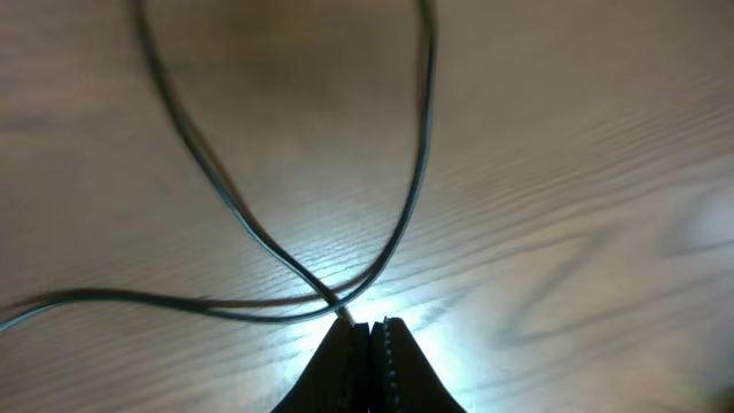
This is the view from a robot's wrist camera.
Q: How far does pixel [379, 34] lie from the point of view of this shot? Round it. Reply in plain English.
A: Maybe 21 cm.
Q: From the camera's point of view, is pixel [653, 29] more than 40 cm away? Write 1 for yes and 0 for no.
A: 0
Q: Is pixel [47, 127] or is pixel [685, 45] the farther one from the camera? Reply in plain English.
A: Pixel [685, 45], by depth.
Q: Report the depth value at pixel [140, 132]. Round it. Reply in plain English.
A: It's roughly 20 cm from the lens.
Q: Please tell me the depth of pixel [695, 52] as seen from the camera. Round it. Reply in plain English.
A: About 24 cm from the camera.
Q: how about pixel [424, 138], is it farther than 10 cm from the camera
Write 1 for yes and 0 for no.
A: 1
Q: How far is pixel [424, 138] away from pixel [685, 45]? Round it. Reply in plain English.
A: ~18 cm
